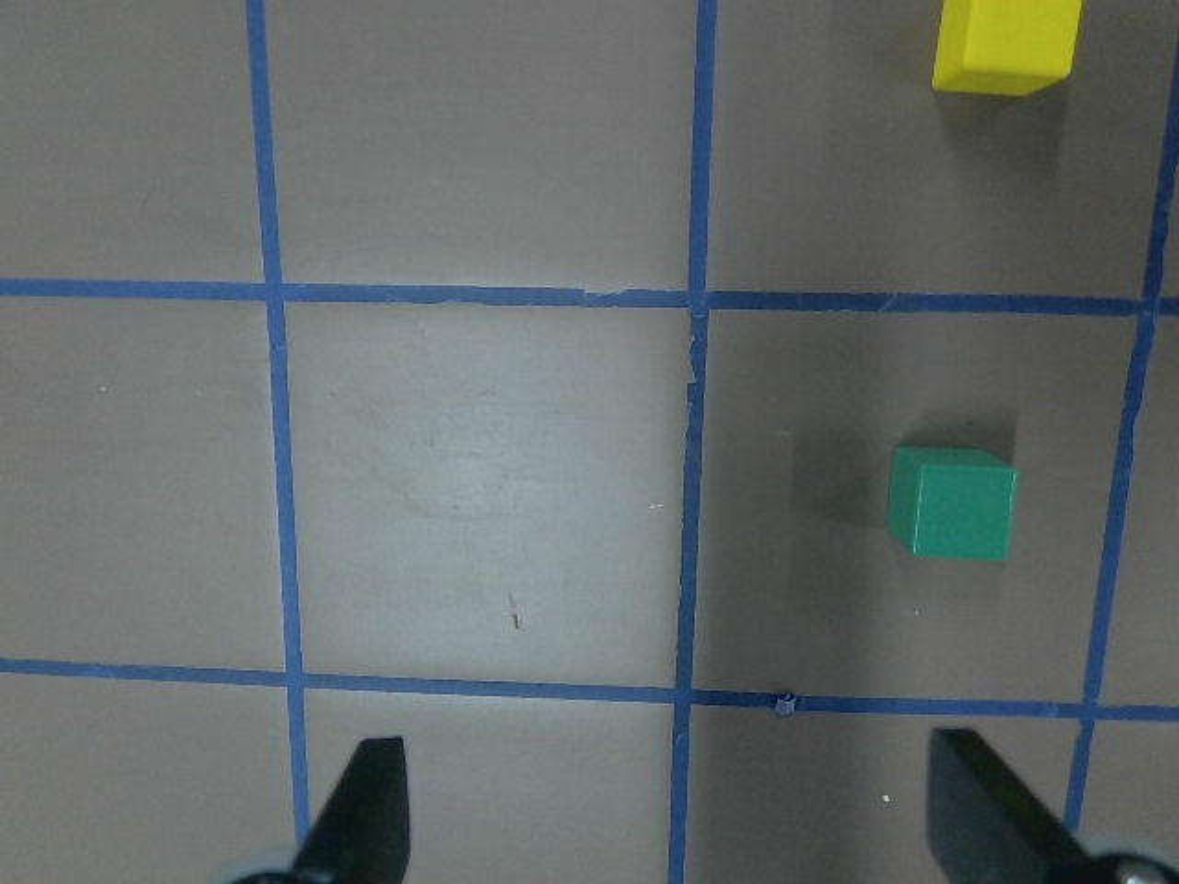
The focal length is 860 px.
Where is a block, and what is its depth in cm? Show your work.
Position in the image: (951, 496)
Endpoints: (891, 500), (1014, 506)
Apparent size = √((1014 - 891)² + (506 - 500)²) = 123 px
True size ≈ 6.2 cm
Distance from the camera = focal length × true size / apparent size = 860 × 6.2 / 123 = 43.3 cm
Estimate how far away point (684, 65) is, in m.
0.441
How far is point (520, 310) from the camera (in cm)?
47.7
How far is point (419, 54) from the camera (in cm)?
44.6
